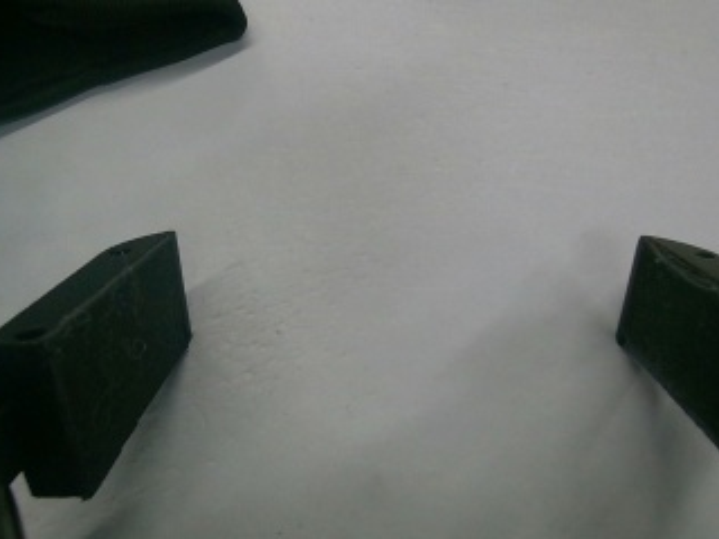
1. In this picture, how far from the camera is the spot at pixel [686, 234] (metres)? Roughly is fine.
The depth is 0.11 metres.
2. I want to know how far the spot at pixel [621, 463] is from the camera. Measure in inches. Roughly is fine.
Close to 3 inches.
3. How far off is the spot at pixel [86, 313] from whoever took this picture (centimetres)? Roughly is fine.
Depth: 6 centimetres.
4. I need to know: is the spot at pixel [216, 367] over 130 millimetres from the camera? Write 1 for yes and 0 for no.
0
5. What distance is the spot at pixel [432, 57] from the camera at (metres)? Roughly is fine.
Looks like 0.13 metres.
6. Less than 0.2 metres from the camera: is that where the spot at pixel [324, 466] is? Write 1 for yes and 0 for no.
1
